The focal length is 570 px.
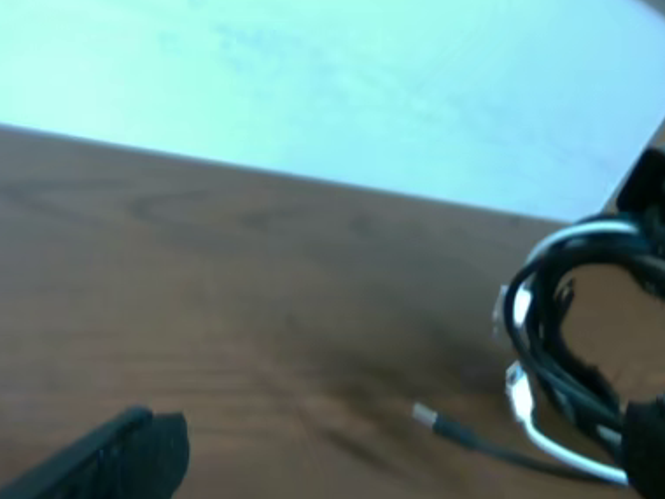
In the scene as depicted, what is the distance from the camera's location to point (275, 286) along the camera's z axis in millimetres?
509

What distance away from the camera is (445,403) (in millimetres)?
474

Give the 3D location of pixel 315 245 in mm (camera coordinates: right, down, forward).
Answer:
(-15, -4, 589)

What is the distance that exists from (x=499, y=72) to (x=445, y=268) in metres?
0.255

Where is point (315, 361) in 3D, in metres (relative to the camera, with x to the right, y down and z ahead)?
(-0.011, 0.088, 0.454)

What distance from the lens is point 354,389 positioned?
0.446m

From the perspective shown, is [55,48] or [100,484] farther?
[55,48]

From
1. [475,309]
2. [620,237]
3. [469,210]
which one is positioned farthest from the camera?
[469,210]

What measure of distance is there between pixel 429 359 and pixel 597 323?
1.114ft

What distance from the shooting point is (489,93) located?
2.289ft

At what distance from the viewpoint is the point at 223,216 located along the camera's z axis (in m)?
0.564

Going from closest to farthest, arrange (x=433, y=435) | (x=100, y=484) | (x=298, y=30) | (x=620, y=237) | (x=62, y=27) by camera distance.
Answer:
(x=100, y=484), (x=620, y=237), (x=433, y=435), (x=62, y=27), (x=298, y=30)

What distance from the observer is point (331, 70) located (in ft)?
2.001

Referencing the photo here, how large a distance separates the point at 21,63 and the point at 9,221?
0.160 metres

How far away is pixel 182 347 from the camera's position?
413mm

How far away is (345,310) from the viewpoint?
0.522 m

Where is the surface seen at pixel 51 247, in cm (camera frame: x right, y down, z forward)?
(-20.0, -0.2, 44.0)

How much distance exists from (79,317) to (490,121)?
543mm

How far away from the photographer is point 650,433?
0.093m

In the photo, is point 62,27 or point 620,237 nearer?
point 620,237

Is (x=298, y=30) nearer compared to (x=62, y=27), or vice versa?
(x=62, y=27)

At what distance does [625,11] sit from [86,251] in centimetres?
68.5

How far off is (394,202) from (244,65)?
0.276 meters
